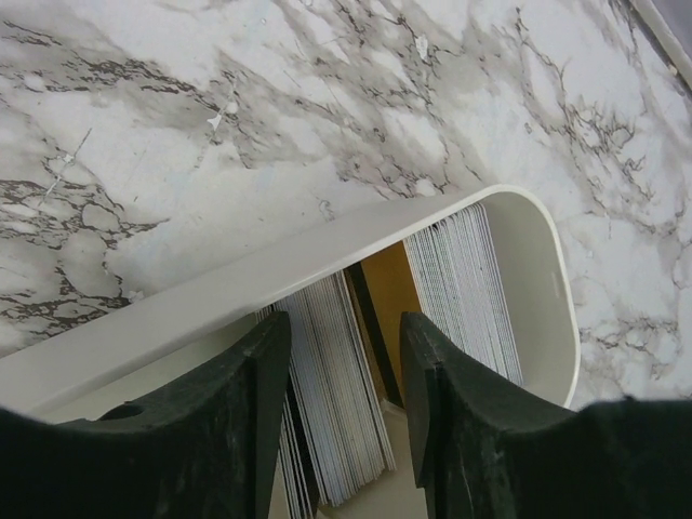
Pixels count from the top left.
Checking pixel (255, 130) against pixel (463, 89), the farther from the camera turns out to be pixel (463, 89).
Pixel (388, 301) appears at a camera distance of one hundred eighty-nine millimetres.
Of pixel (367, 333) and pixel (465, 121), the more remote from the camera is pixel (465, 121).
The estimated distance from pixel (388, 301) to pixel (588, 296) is two hundred nine millimetres.
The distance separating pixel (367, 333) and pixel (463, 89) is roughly one hundred fifty-one millimetres.
